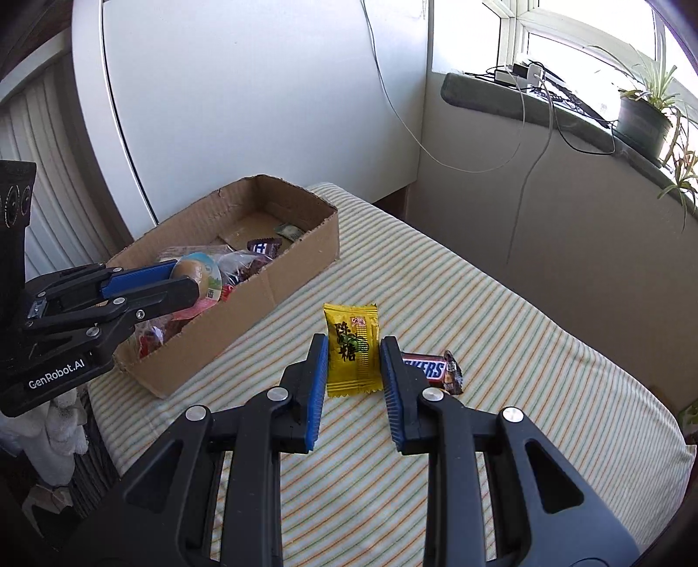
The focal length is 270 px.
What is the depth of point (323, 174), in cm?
47.4
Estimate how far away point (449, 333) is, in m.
0.23
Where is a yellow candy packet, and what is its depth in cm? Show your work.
Position in the image: (352, 326)
Endpoints: (351, 305), (354, 393)
Size in the image = √((354 − 351)² + (393 − 305)²) = 88 px
Real size ≈ 4.2 cm
Depth = focal length × real size / size in the image = 270 × 4.2 / 88 = 12.9 cm
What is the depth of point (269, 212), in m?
0.36
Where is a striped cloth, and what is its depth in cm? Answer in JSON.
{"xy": [352, 499], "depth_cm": 13.9}
